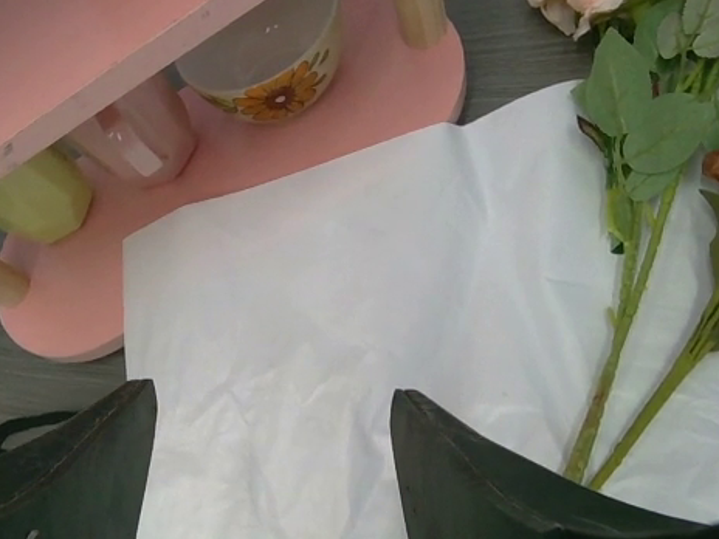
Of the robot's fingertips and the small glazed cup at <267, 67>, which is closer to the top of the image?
The small glazed cup at <267, 67> is closer to the top edge than the robot's fingertips.

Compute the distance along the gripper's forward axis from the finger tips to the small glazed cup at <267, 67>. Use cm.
The forward offset of the small glazed cup at <267, 67> from the gripper's fingertips along the gripper's axis is 29.0 centimetres.

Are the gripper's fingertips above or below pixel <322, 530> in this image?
In the image, the gripper's fingertips are above pixel <322, 530>.

